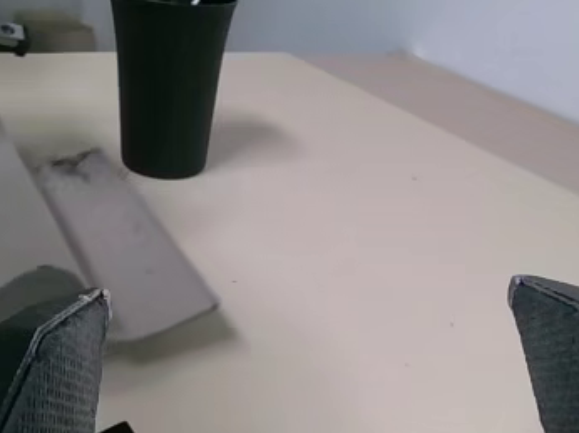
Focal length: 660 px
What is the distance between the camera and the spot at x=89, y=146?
About 0.497 m
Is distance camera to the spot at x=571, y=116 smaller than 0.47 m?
No
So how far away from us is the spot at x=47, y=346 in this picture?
About 0.073 m
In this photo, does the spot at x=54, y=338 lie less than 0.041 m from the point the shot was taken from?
No
